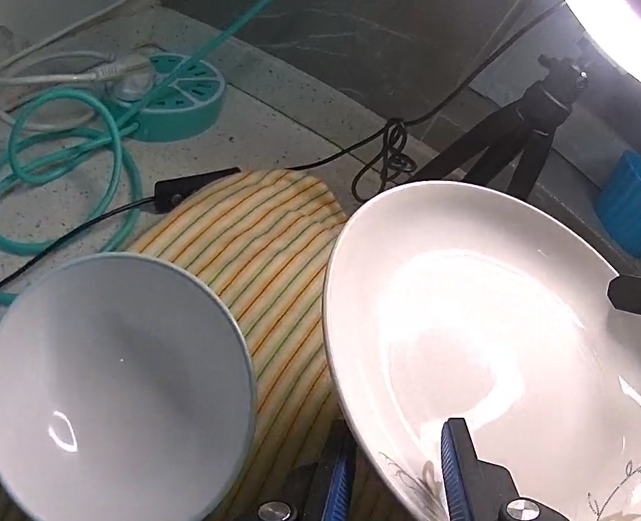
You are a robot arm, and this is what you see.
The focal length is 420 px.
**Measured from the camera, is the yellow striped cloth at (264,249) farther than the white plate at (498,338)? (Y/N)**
Y.

